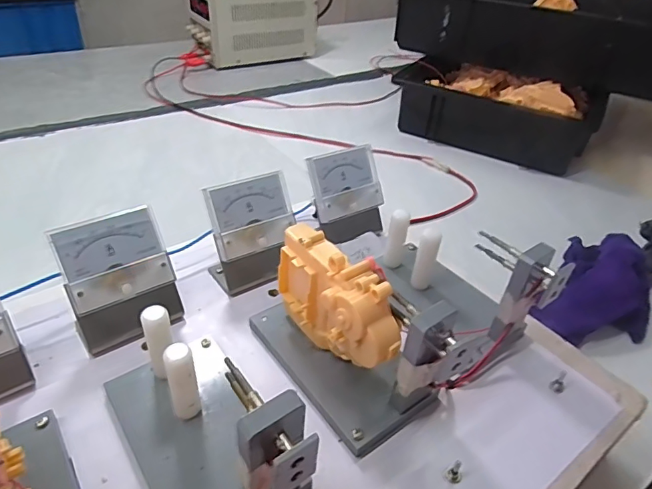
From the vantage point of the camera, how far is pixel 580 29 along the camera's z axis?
70.8 centimetres

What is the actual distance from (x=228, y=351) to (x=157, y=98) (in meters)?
0.670

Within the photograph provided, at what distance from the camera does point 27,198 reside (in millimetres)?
558

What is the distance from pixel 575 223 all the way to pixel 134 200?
1.859ft

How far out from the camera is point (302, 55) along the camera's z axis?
1.090m

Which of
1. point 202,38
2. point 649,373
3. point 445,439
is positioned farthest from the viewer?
point 202,38

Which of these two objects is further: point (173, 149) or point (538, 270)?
point (173, 149)

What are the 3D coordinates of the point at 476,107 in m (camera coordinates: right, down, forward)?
(0.235, -0.213, 0.724)

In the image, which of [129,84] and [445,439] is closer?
[445,439]

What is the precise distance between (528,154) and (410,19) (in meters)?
0.318

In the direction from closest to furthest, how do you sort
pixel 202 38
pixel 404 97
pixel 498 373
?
pixel 498 373
pixel 404 97
pixel 202 38

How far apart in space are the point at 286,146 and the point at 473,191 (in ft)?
0.962

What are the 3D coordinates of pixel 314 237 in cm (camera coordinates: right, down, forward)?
(-0.7, -0.4, 28.6)

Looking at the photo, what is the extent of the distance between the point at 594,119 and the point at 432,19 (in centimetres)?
31.6

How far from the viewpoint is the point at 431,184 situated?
0.664 m

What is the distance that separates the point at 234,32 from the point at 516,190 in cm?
65.6

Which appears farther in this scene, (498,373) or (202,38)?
(202,38)

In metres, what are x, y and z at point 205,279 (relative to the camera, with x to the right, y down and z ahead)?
(-0.096, 0.028, 0.368)

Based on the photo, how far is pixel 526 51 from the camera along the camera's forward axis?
76.9cm

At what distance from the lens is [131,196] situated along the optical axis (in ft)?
1.921

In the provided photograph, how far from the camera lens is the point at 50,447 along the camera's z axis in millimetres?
245

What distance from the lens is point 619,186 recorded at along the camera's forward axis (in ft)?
2.246

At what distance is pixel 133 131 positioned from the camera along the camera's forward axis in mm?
717
